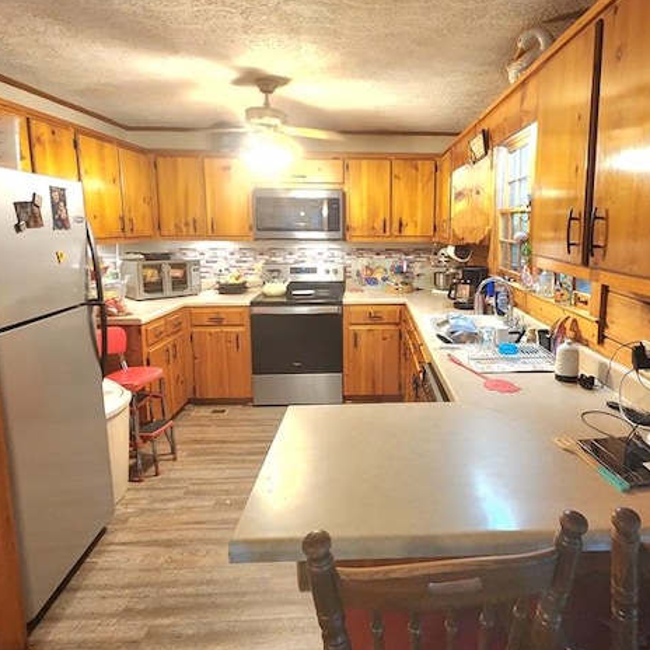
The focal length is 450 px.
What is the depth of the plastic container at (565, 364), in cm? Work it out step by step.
Edges: (567, 340), (566, 383)
Actual size: about 16.7 cm
Size in pixels = sqrt((567 - 566)^2 + (383 - 340)^2) = 43 px
Distance = focal length * actual size / size in pixels = 450 * 16.7 / 43 = 174.8 cm
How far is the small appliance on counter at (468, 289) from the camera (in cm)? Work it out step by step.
Edges: (478, 265), (456, 308)
Actual size: about 34.6 cm
Size in pixels = sqrt((478 - 456)^2 + (308 - 265)^2) = 48 px
Distance = focal length * actual size / size in pixels = 450 * 34.6 / 48 = 324.4 cm
